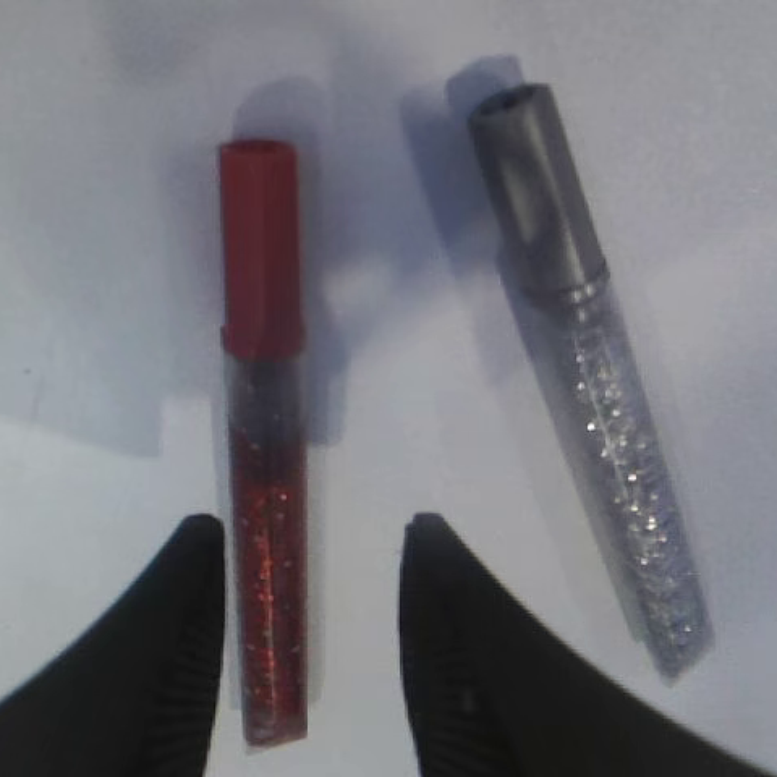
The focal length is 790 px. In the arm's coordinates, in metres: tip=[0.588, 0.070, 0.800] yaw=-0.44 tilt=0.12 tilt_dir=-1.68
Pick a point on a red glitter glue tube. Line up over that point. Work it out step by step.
Red glitter glue tube: pixel (264, 455)
Going straight down, the gripper lands at: (308, 478)
Offset right in the image ≈ -0.007 m
Offset up in the image ≈ 0.006 m
Image right, in the arm's axes = (cos(yaw), sin(yaw)) = (cos(-0.44), sin(-0.44)) = (0.905, -0.426)
Image up, in the arm's axes = (-sin(yaw), cos(yaw)) = (0.426, 0.905)
Move = offset right × image right + offset up × image up = -0.007 × (0.905, -0.426) + 0.006 × (0.426, 0.905) = (-0.004, 0.008) m
Target = tip + move = (0.588, 0.070) + (-0.004, 0.008) = (0.584, 0.078) m
Distance to move = √((-0.004)² + 0.008²) = 0.009 m
Lined up before the move (within 0.02 m)? 0.009 < 0.02, so yes
